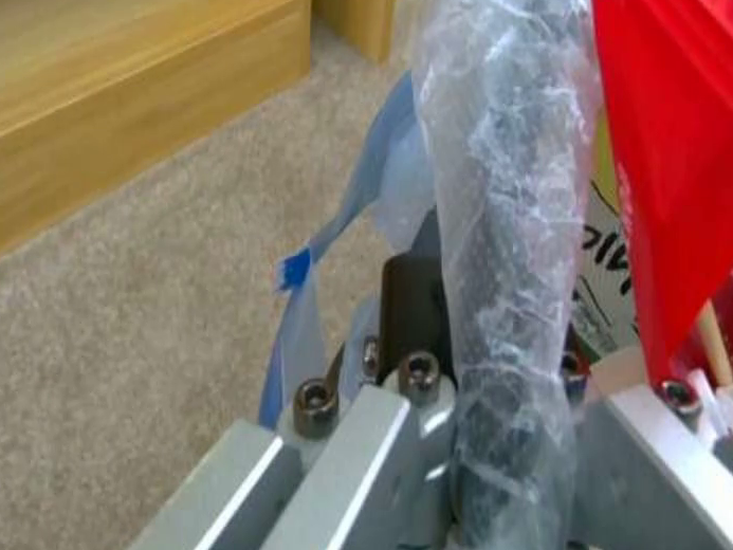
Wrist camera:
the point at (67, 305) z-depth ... 19.3 inches
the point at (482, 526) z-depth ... 3.7 inches
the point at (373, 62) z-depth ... 28.6 inches
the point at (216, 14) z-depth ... 23.1 inches
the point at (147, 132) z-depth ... 22.1 inches
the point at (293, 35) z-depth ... 25.4 inches
